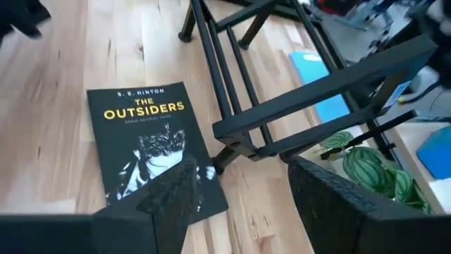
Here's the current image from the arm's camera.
Question: If a person carried the dark book seen at column 152, row 144 to the rack seen at column 282, row 112, would they be moving it farther from the camera or closer to the camera?
Answer: Closer

Question: Is the gripper's alignment error with respect to the rack seen at column 282, row 112 more than 0.03m?
Answer: Yep

Question: Considering only horizontal position, should the dark book seen at column 152, row 144 be moved right or left to be centred in the frame?
Answer: Right

